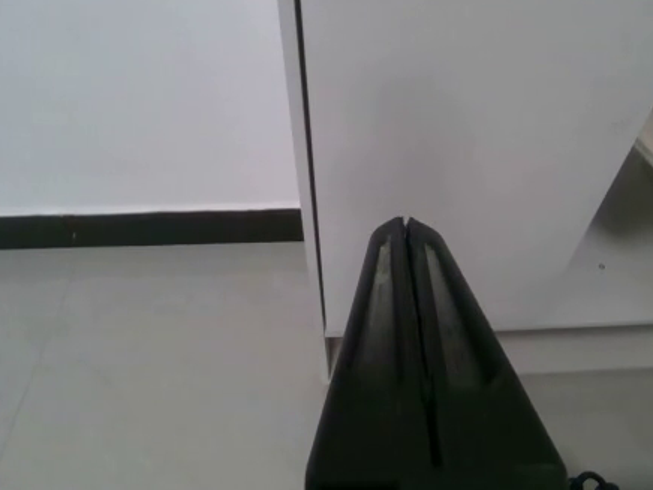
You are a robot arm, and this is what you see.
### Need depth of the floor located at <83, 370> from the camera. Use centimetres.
Its depth is about 60.8 centimetres.

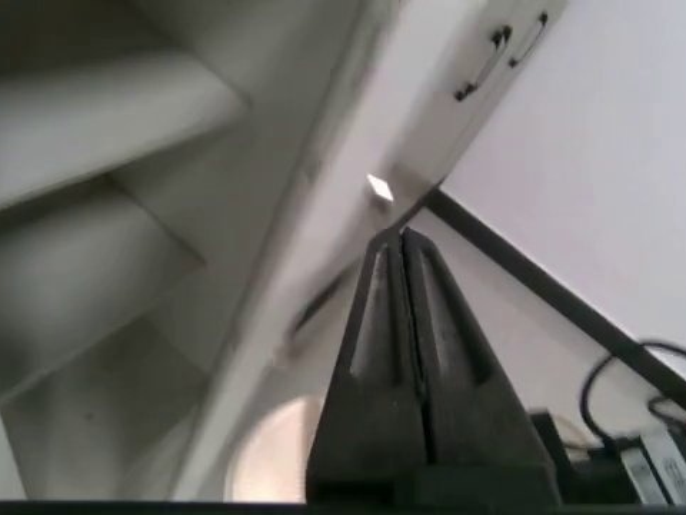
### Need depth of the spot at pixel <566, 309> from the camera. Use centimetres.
Its depth is about 113.9 centimetres.

